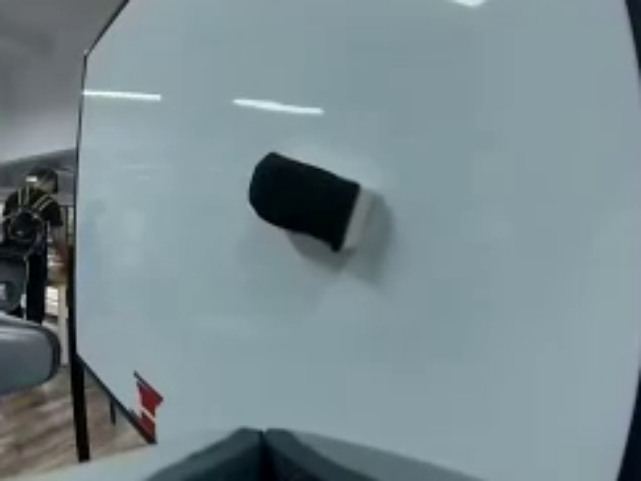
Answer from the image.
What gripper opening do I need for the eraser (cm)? ~5.8 centimeters
